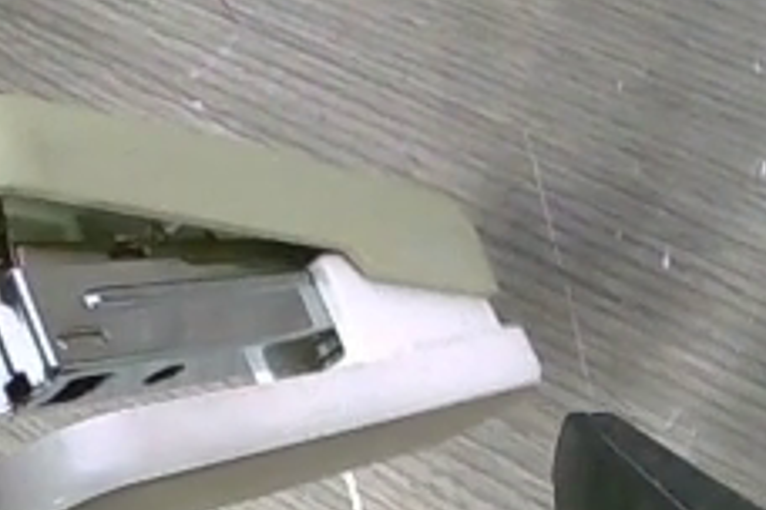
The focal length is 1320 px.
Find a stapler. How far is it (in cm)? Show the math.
Pixel: (270, 320)
Edge pixels: (156, 125), (265, 495)
Apparent span = √((265 - 156)² + (495 - 125)²) = 386 px
Actual span ≈ 5.2 cm
Depth = focal length × actual span / apparent span = 1320 × 5.2 / 386 = 17.8 cm
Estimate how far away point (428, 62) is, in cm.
25.3
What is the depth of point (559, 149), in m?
0.24
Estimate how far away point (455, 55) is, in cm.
25.0
